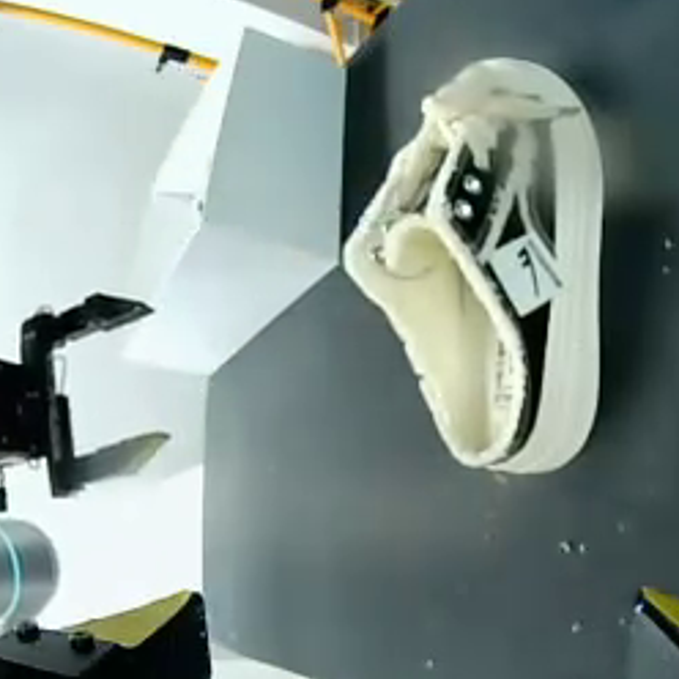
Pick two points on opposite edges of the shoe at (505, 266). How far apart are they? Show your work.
Real span ≈ 13.6 cm
Edge pixels: (343, 263), (598, 268)
Span in the image = √((598 − 343)² + (268 − 263)²) = 255 px
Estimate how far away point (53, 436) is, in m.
0.345
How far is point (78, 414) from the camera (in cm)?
141.2
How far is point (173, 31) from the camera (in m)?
1.709
